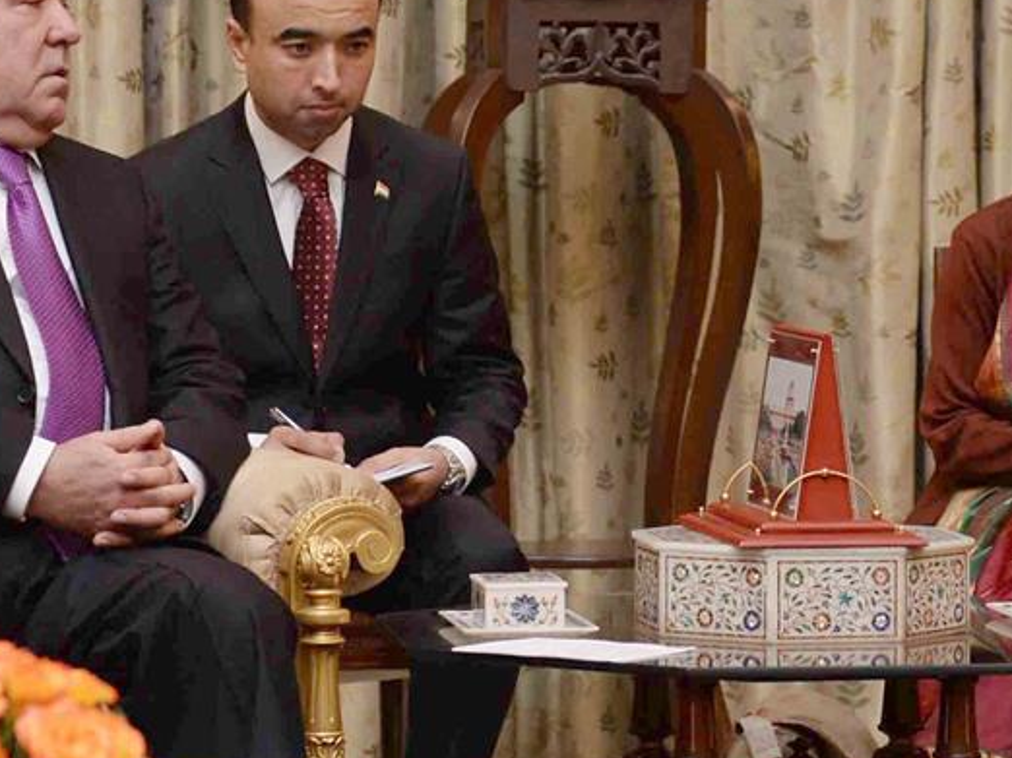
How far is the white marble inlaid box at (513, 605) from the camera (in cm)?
399.6
